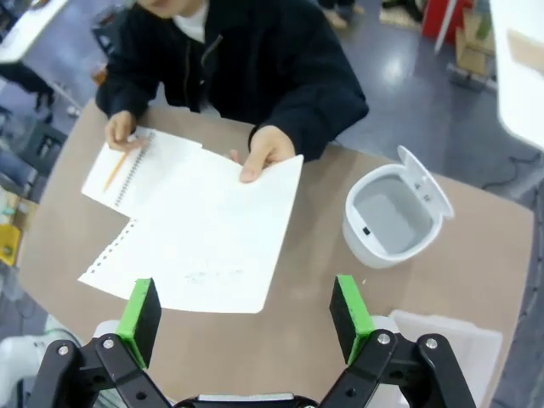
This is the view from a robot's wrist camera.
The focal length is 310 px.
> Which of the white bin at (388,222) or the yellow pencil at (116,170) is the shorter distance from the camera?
white bin
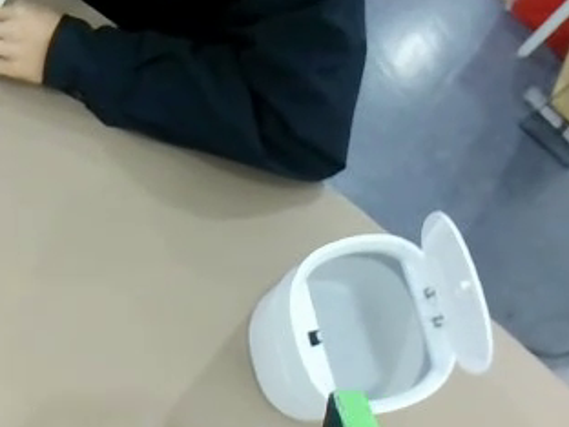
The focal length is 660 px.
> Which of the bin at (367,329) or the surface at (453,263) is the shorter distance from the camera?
surface at (453,263)
